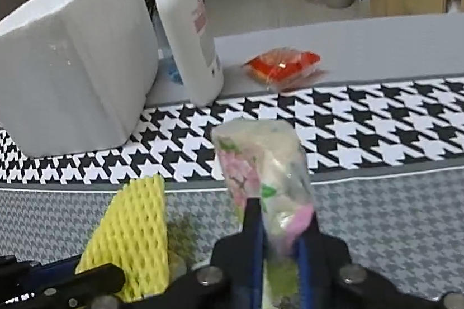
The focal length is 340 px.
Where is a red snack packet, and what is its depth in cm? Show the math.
Location: (279, 69)
Edges: (257, 80), (312, 52)
Apparent size = √((312 - 257)² + (80 - 52)²) = 62 px
Physical size ≈ 6.6 cm
Depth = focal length · physical size / apparent size = 340 · 6.6 / 62 = 36.2 cm
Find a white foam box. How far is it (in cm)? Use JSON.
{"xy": [65, 71], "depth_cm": 26.9}
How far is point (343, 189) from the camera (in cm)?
24.8
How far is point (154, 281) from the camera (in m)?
0.169
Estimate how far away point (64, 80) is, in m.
0.275
